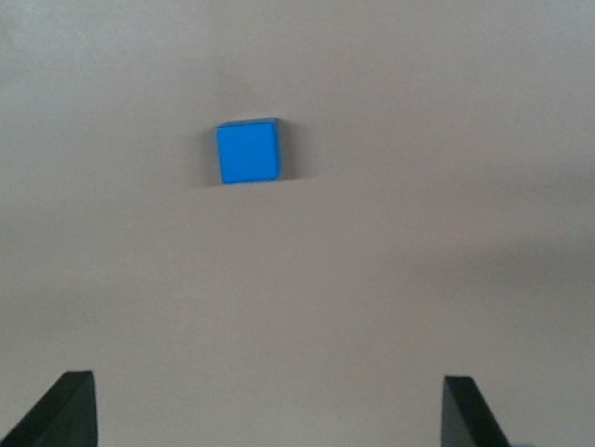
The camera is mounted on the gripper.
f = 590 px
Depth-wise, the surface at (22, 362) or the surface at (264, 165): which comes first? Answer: surface at (264, 165)
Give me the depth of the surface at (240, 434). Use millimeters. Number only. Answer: 628
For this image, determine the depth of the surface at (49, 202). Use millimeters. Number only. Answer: 570
